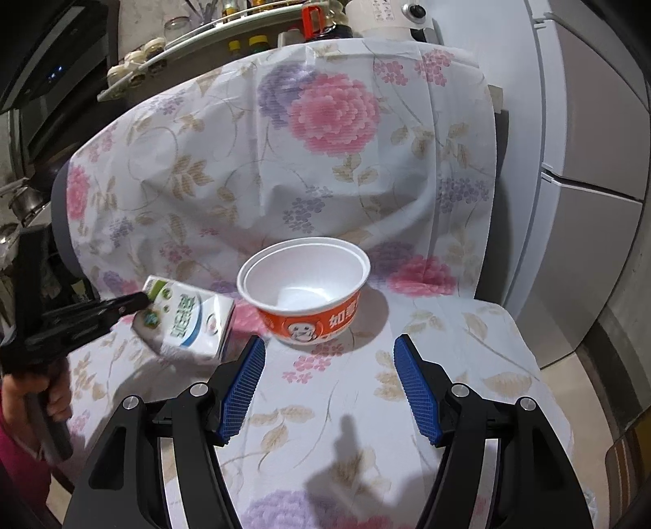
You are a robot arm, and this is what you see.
For the floral cloth at column 325, row 162 to get to the carton at column 191, row 321, it must be dragged across the image to the left.
Looking at the image, the empty orange-and-white paper bowl at column 305, row 285 is positioned relative to the floral cloth at column 325, row 162 in this vertical direction: down.
Moving the carton at column 191, row 321 over to the empty orange-and-white paper bowl at column 305, row 285 requires a horizontal shift in the frame to the right.
the on-screen vertical direction for getting the floral cloth at column 325, row 162 to the carton at column 191, row 321 is down
toward the carton at column 191, row 321, the camera-relative depth direction for the empty orange-and-white paper bowl at column 305, row 285: closer
